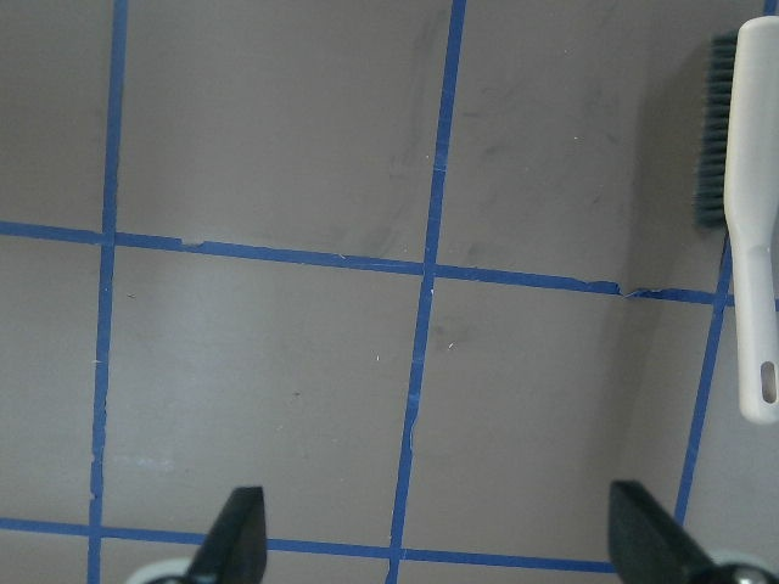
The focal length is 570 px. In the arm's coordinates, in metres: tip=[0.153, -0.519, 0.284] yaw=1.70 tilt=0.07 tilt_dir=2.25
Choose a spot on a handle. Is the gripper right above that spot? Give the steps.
Handle: pixel (752, 274)
Spot straight below the gripper: (390, 341)
Gap right in the image ≈ 0.248 m
Gap up in the image ≈ 0.049 m
Image right, in the arm's axes = (cos(yaw), sin(yaw)) = (cos(1.70), sin(1.70)) = (-0.129, 0.992)
Image up, in the arm's axes = (-sin(yaw), cos(yaw)) = (-0.992, -0.129)
Move = gap right * image right + gap up * image up = 0.248 * (-0.129, 0.992) + 0.049 * (-0.992, -0.129) = (-0.081, 0.240) m
Target = tip + move = (0.153, -0.519) + (-0.081, 0.240) = (0.072, -0.279) m
Length of the move = sqrt((-0.081)^2 + 0.240^2) = 0.253 m
Lined up (within 0.02 m)? 0.253 >= 0.02, so no
